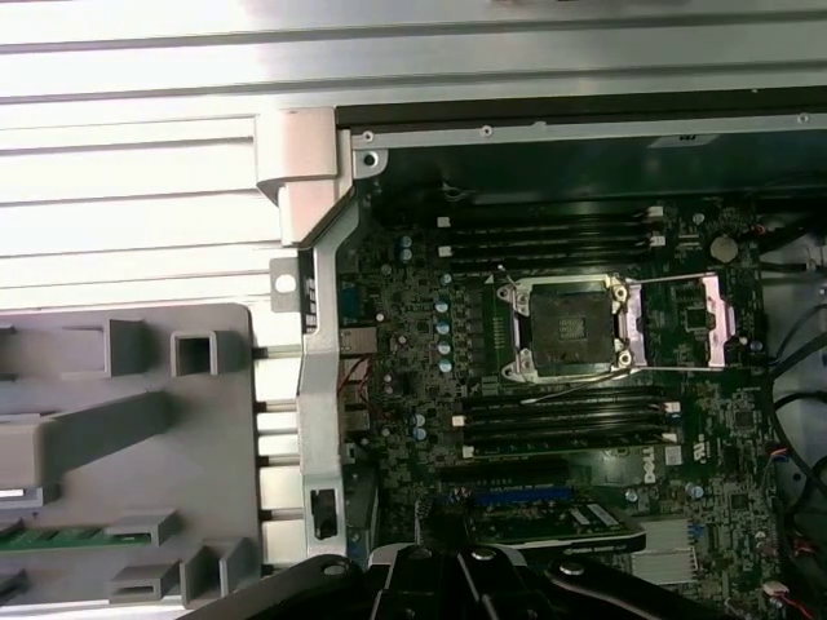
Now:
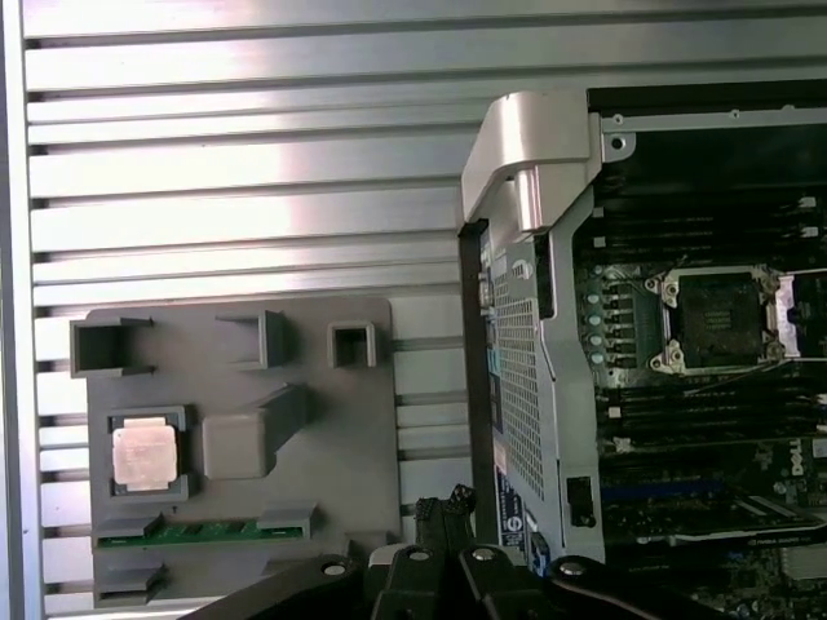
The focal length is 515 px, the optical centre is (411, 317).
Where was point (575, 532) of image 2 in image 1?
[317, 545]
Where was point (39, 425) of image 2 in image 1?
out of view
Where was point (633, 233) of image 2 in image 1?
[486, 241]
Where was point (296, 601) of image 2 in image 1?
on the gripper
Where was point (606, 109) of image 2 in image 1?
[357, 126]
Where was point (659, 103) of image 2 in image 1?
[408, 120]
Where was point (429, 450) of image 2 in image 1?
[289, 456]
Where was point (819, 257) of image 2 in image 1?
[674, 266]
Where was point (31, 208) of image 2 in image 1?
out of view
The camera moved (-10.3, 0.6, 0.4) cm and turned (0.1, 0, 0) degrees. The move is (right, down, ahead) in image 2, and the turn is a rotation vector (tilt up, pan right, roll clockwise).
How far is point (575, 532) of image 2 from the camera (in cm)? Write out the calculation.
Same point in image 1: (317, 545)
Lens distortion: small
With the camera's turn undone = (317, 545) rotated by (-0.1, 0, 0) degrees = (317, 546)
Disparity in x = 317 - 575 = -258 px
Pixels from centre = 317 - 411 = -94 px
Depth = (focal length × move right - pixels from centre × move ahead) / disparity = (515 × (-10.3) - (-94) × 0.4) / (-258) = (-5304.5 - (-37.6)) / (-258) = -5266.9 / (-258) = 20.4 cm
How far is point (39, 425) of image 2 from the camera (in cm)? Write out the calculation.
Same point in image 1: out of view, so can't triangulate
Estimated depth ≈ 36.9 cm
